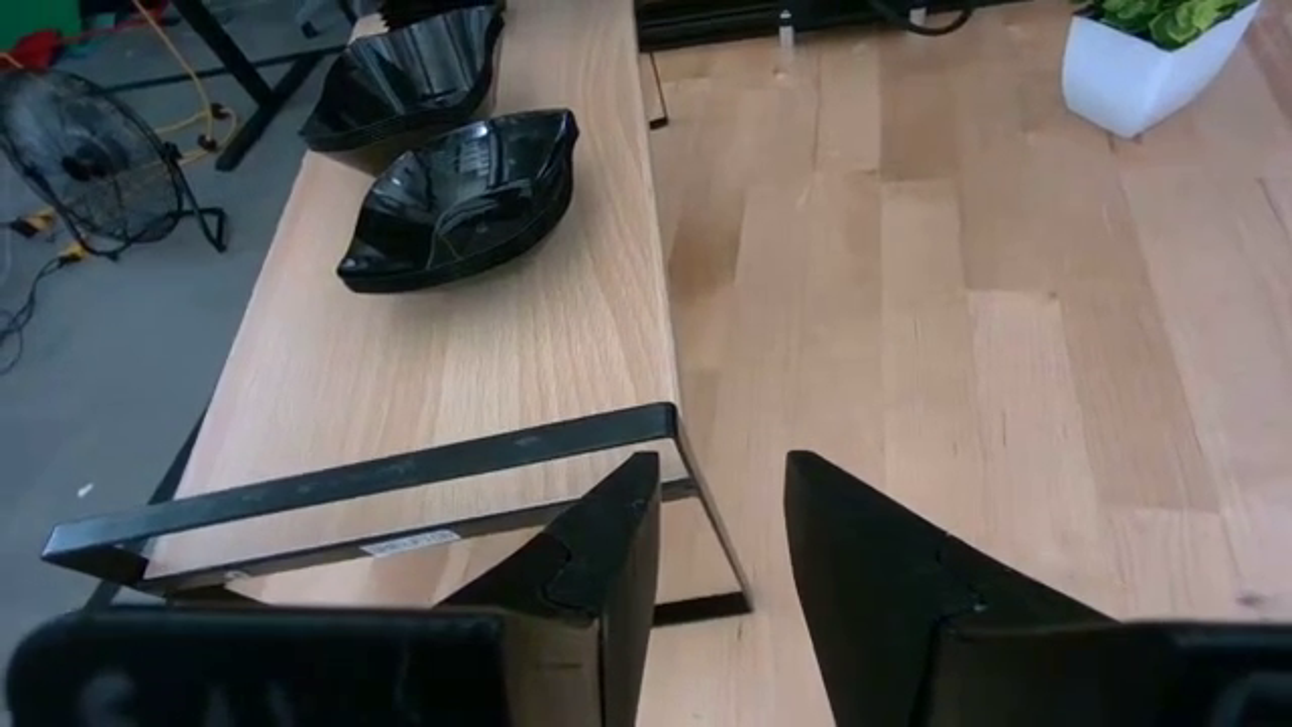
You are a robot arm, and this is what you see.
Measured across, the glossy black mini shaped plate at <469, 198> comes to 0.09 meters.
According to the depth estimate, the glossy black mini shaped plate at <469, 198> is 0.25 meters from the camera.
